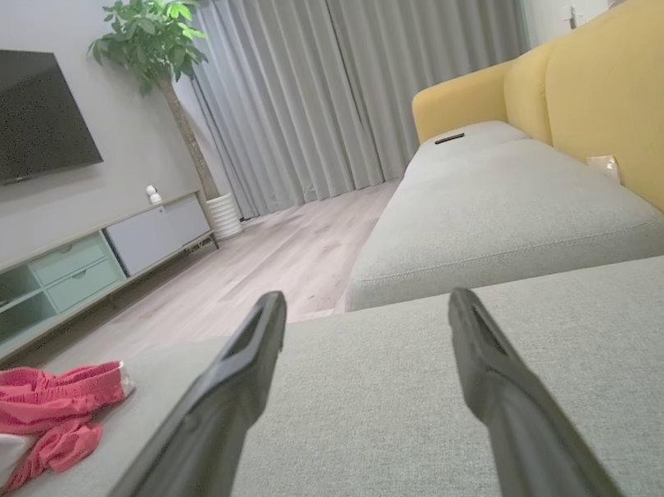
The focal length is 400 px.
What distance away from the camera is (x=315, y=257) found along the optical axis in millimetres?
2256

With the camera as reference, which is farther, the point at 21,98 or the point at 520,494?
the point at 21,98

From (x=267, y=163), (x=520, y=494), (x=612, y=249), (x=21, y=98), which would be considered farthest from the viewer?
(x=267, y=163)

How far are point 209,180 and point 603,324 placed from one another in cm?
380.8

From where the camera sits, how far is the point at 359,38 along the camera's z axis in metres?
3.68

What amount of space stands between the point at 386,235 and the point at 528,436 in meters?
0.82

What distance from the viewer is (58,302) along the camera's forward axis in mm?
2142

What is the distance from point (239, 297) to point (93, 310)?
1328mm

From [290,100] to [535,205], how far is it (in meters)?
3.67

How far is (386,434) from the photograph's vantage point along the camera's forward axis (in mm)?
285

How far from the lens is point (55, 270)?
216.8 cm

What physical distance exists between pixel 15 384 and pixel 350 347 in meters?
0.39

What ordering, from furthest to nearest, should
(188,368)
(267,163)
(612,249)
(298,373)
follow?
(267,163) > (612,249) > (188,368) > (298,373)

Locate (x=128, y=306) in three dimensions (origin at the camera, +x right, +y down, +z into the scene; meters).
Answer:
(-1.253, 0.360, 2.566)

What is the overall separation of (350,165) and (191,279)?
6.712ft

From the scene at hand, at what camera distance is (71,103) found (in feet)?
9.24

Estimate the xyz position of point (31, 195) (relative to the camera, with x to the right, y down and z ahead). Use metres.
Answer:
(-1.794, -0.314, 2.523)

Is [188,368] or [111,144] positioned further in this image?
[111,144]

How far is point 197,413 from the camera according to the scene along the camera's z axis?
0.07 meters

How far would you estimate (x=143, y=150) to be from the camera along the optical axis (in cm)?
347.1

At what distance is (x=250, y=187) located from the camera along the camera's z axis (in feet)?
14.65

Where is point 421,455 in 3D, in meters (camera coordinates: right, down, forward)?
(0.059, 0.138, 0.257)
